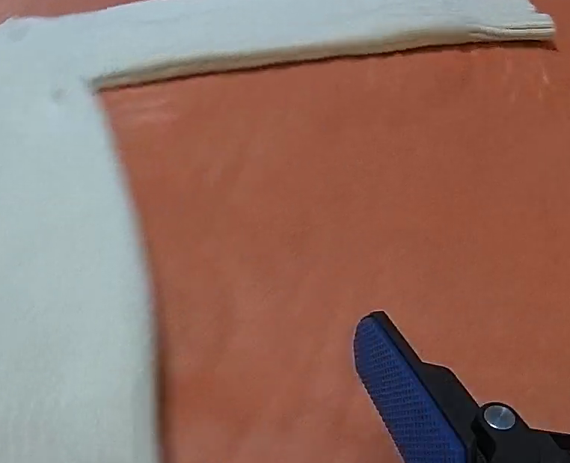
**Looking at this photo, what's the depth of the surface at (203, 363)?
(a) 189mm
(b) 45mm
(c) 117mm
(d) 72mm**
a

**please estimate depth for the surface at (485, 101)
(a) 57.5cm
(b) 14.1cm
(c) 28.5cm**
c

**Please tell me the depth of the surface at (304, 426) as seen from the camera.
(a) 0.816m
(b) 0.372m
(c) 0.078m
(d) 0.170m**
d

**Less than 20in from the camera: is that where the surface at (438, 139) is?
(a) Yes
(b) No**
a

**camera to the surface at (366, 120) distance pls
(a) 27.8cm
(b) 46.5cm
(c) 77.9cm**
a

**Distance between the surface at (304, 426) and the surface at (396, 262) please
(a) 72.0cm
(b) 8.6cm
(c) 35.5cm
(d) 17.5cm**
b

